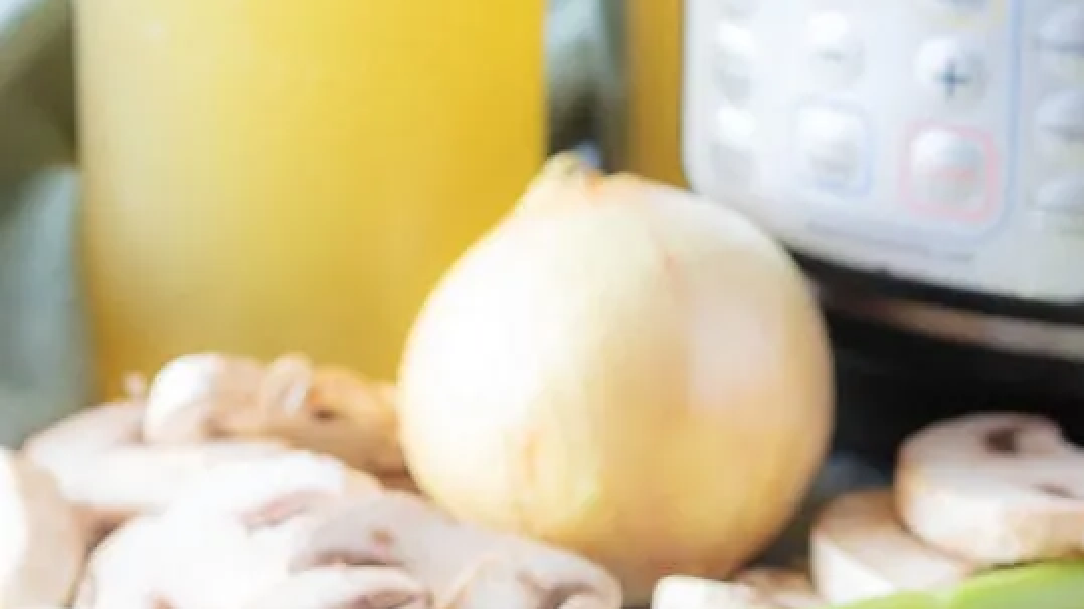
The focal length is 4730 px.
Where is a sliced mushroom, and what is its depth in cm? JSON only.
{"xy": [483, 587], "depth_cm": 87.8}
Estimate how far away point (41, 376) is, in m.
0.987
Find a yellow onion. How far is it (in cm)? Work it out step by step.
Pixel: (622, 380)
Edges: (413, 330), (827, 429)
Size in the image = sqrt((827 - 413)^2 + (429 - 330)^2) = 426 px
Physical size: about 8.1 cm
Distance = focal length * physical size / size in the image = 4730 * 8.1 / 426 = 89.9 cm
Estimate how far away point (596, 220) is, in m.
0.905
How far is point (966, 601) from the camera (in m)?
0.867
